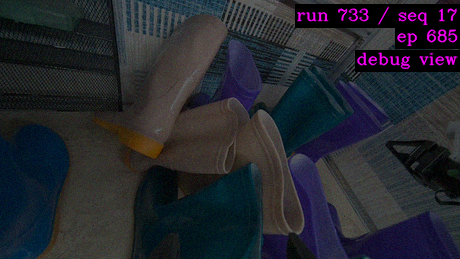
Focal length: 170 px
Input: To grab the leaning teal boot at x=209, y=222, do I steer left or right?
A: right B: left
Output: B
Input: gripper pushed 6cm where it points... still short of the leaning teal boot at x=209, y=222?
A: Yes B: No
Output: A
